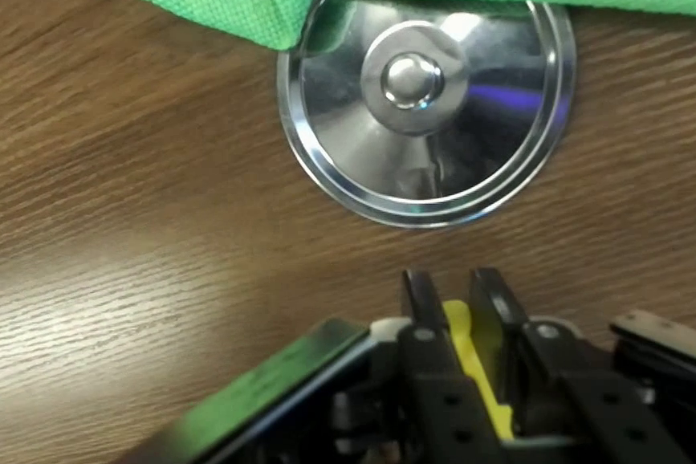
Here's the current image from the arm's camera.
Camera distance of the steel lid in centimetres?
19.7
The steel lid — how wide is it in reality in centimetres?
9.6
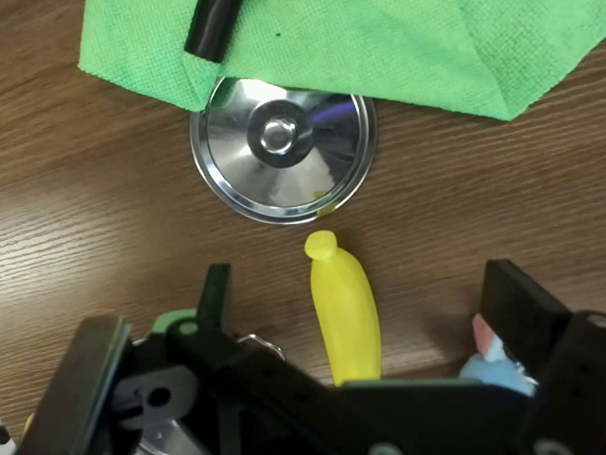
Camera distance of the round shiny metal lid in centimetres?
24.3
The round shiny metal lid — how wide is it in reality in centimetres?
9.5
